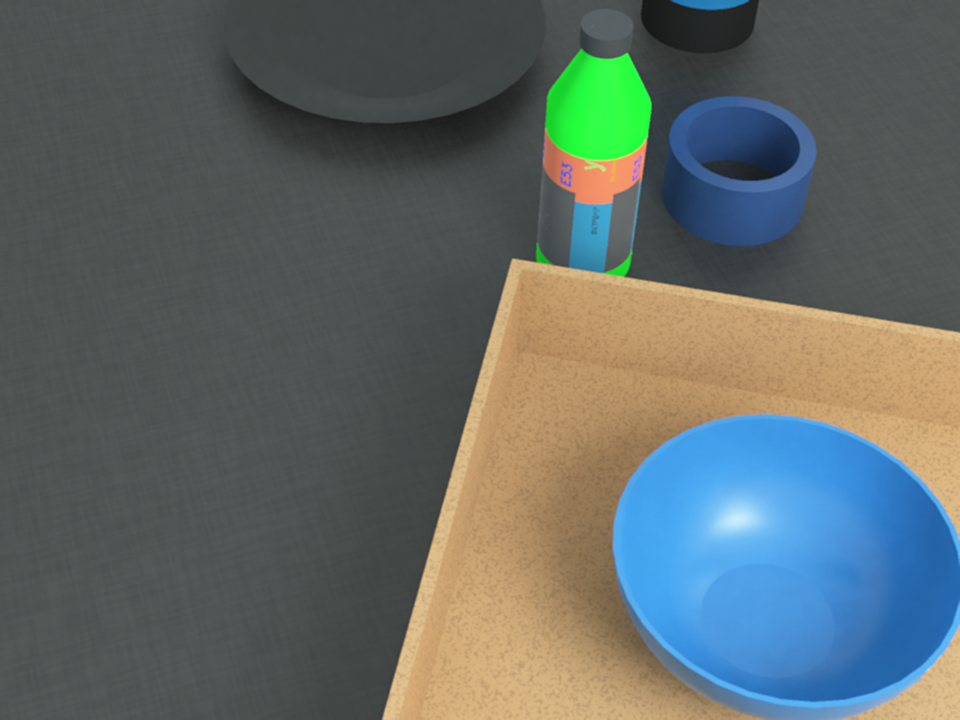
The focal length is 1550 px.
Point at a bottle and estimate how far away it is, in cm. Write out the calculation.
Position in the image: (594, 152)
Edge pixels: (545, 133), (645, 146)
Apparent size = sqrt((645 - 545)**2 + (146 - 133)**2) = 101 px
Physical size ~ 6.0 cm
Distance = focal length * physical size / apparent size = 1550 * 6.0 / 101 = 92.1 cm
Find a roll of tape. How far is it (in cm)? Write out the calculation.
Position in the image: (745, 142)
Edge pixels: (666, 159), (809, 183)
Apparent size = sqrt((809 - 666)**2 + (183 - 159)**2) = 145 px
Physical size ~ 9.4 cm
Distance = focal length * physical size / apparent size = 1550 * 9.4 / 145 = 100.5 cm
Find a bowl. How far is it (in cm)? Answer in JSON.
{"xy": [787, 567], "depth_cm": 85.3}
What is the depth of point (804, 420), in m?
0.839
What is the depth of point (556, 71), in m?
1.151
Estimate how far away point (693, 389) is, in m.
0.943
